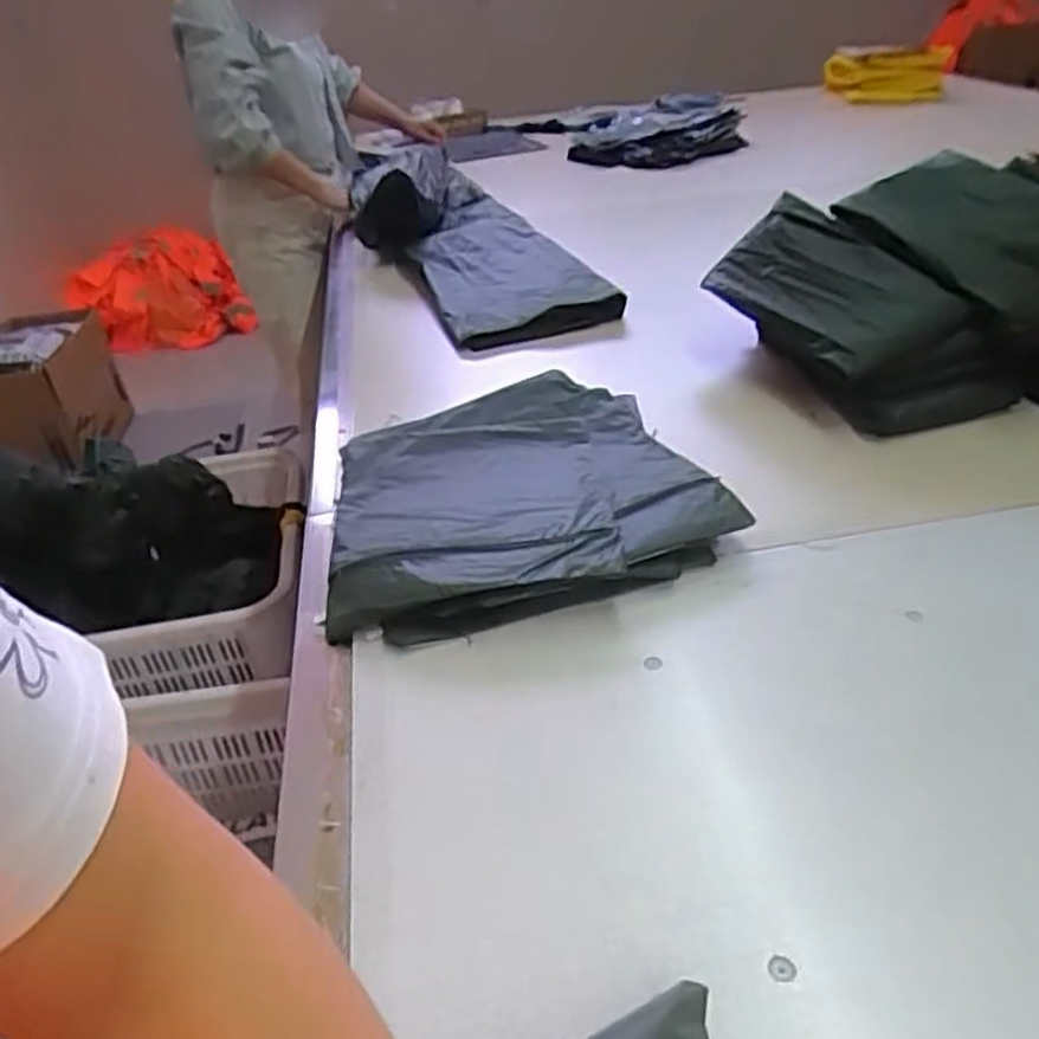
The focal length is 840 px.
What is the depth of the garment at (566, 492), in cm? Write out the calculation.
Opposite edges: (325, 636), (754, 518)
True size ≈ 45.7 cm
Size in pixels = √((754 − 325)² + (636 − 518)²) = 445 px
Distance = focal length × true size / size in pixels = 840 × 45.7 / 445 = 86.3 cm
